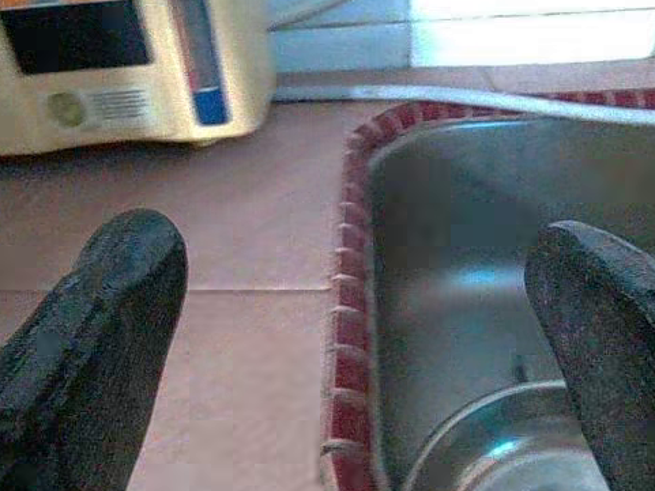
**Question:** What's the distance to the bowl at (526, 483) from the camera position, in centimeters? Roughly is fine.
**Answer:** 32 centimeters.

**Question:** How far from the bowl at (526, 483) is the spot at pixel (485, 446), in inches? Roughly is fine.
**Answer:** 1 inch.

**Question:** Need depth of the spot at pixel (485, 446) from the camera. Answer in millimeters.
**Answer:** 340 millimeters.

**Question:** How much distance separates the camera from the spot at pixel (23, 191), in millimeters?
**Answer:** 311 millimeters.

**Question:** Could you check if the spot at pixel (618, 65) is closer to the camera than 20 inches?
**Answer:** Yep.

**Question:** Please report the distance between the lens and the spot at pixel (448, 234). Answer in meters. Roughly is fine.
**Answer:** 0.40 meters.

